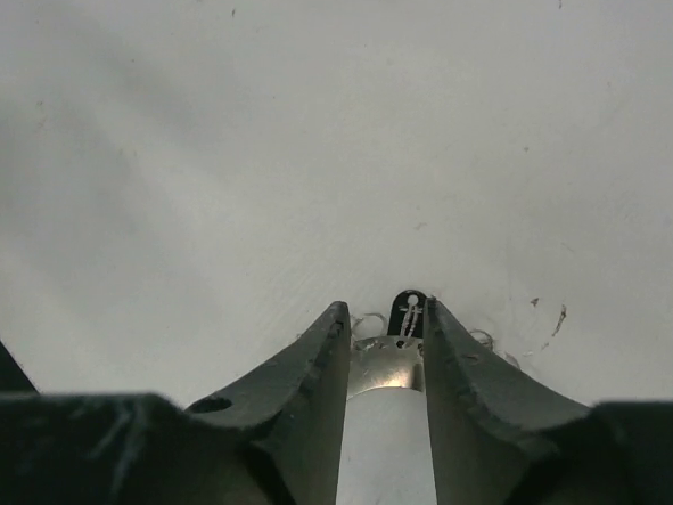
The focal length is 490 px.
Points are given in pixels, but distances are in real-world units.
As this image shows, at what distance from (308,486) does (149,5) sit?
0.44 meters

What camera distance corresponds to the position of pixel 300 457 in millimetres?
66

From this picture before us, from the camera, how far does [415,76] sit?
0.33m

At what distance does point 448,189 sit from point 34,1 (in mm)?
408

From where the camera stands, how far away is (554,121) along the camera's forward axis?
0.957 feet

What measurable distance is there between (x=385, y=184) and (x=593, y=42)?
16.5cm

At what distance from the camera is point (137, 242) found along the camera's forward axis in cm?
34.5

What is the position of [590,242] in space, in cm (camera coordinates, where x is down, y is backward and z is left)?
(-0.6, -26.4, -14.4)

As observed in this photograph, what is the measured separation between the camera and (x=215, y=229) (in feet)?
1.08

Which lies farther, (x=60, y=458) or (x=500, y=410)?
(x=500, y=410)

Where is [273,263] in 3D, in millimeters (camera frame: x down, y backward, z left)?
(7, -312, 38)

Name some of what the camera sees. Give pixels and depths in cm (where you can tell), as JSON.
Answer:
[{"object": "small dark-and-silver key", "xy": [409, 312], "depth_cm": 27.6}, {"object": "keyring", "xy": [392, 364]}]

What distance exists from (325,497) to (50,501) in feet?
0.24

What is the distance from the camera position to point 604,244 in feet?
0.86

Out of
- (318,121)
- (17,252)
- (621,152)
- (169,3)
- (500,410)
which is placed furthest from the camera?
(169,3)

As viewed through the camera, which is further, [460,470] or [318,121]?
[318,121]

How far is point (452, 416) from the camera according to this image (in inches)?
3.22

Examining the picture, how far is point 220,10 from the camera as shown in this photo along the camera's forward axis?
15.50 inches
